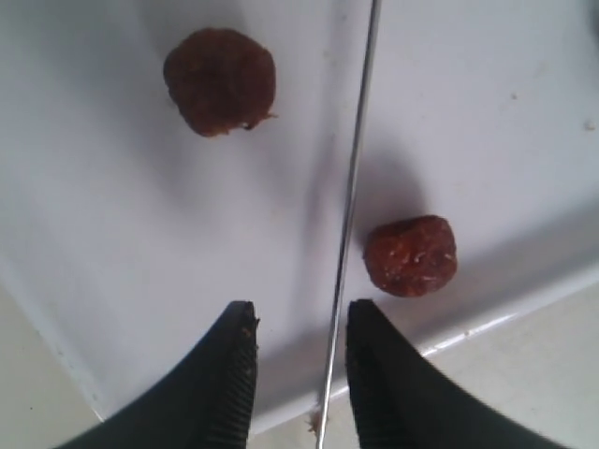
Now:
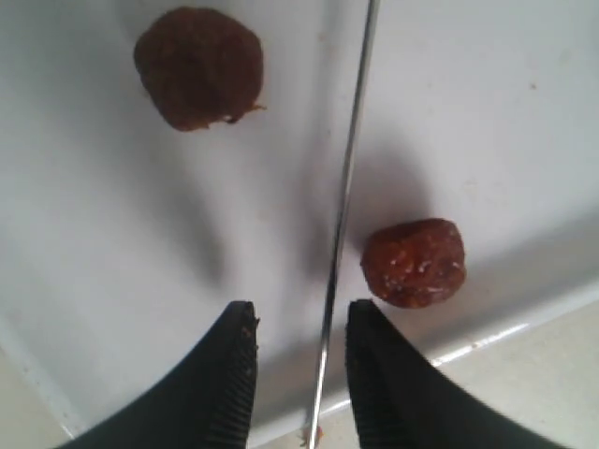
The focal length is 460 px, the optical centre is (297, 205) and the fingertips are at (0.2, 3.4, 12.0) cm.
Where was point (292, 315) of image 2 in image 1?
[302, 305]
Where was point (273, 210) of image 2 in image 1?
[285, 208]
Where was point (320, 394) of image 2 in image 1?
[329, 378]
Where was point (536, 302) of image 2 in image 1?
[522, 292]
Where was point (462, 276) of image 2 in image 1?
[454, 266]
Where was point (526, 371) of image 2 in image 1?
[516, 359]
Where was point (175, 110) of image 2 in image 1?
[200, 119]
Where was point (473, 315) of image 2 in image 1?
[465, 303]
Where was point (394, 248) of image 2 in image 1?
[393, 241]
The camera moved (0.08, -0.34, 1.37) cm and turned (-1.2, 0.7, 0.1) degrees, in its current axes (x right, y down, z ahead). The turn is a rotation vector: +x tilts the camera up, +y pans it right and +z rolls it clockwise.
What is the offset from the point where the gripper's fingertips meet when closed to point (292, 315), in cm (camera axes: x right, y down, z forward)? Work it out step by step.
Match in image 1: (302, 305)
Lens distortion: small
With the camera's turn undone = (302, 305) rotated by (1.2, -0.7, -0.1) degrees = (297, 295)
Disparity in y = 295 - 315 = -20 px
Pixels from centre = 295 - 205 = 90 px
Depth = (focal length * move down - pixels from centre * move ahead) / disparity = (460 * (-0.34) - 90 * 1.37) / (-20) = (-156.4 - 123.3) / (-20) = -279.7 / (-20) = 14.0 cm
Right of the camera = (x - centre x) * depth / focal length = (292 - 297) * 14.0 / 460 = -0.2 cm
Down from the camera = (y - centre y) * depth / focal length = (315 - 205) * 14.0 / 460 = 3.3 cm
From the fingertips = (right, down, depth) - fingertips = (-0.2, 3.3, 14.0) - (0.2, 3.4, 12.0) = (-0.4, -0.1, 2.0) cm
Between the fingers? no
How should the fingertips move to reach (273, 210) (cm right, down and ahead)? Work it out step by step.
Match in image 1: (285, 208)
Lens distortion: small, but the shift is too small to rely on once the turn is undone
Estimated depth: about 12.5 cm
Right of the camera = (x - centre x) * depth / focal length = (273 - 297) * 12.5 / 460 = -0.7 cm
Down from the camera = (y - centre y) * depth / focal length = (210 - 205) * 12.5 / 460 = 0.1 cm
From the fingertips = (right, down, depth) - fingertips = (-0.7, 0.1, 12.5) - (0.2, 3.4, 12.0) = (-0.9, -3.3, 0.5) cm
Between the fingers? no
